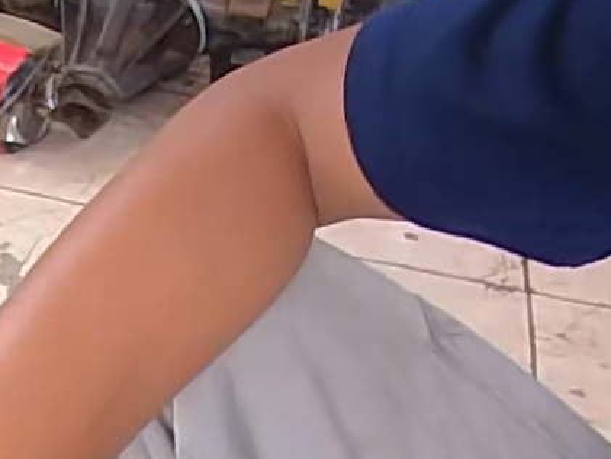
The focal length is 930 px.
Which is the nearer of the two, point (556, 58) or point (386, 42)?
point (556, 58)

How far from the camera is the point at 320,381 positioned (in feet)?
1.222

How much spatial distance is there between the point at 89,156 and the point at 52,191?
11.8 cm

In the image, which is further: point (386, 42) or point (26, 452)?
point (386, 42)

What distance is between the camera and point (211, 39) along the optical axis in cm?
155.9

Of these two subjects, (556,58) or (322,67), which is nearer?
(556,58)

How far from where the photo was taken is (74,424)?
0.274m

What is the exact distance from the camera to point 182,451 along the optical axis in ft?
1.196

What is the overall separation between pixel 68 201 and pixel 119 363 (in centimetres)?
104.4

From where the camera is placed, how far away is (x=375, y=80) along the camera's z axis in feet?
1.044

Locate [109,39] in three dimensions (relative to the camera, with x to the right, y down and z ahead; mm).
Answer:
(-305, -295, 1412)

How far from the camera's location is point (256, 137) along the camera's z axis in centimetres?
32.9

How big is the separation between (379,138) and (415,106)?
16mm

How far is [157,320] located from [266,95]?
9.4 centimetres

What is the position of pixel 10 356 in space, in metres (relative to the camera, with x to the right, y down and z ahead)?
(-0.088, 0.038, 0.271)

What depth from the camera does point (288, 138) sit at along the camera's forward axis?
0.332m

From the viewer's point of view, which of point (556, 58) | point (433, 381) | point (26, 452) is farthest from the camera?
point (433, 381)

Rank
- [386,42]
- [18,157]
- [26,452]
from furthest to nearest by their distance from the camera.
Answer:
[18,157] > [386,42] > [26,452]

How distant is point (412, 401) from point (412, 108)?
132 millimetres

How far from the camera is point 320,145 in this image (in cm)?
33.3

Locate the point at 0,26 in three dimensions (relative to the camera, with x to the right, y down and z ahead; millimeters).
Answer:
(-607, -403, 1785)

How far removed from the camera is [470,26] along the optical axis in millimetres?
304

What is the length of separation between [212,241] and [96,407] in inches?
2.71
